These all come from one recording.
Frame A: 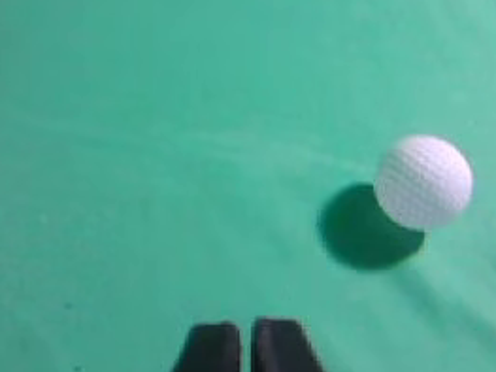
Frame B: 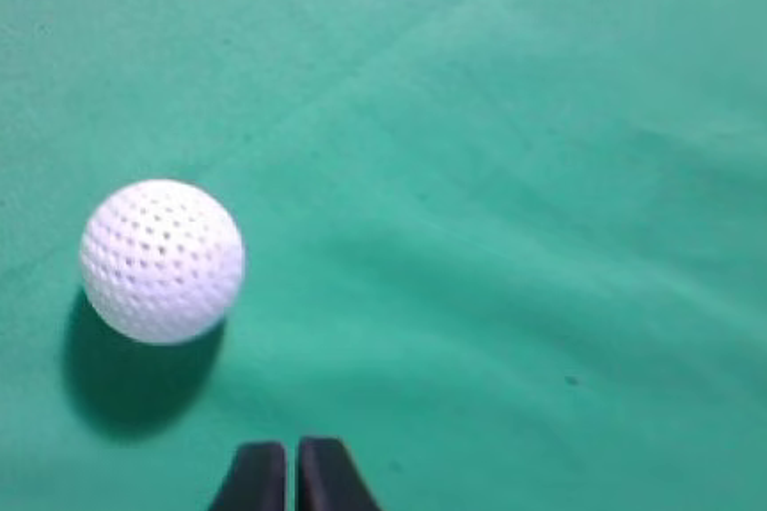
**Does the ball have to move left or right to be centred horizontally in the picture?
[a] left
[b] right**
[b] right

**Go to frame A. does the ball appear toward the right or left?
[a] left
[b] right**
[b] right

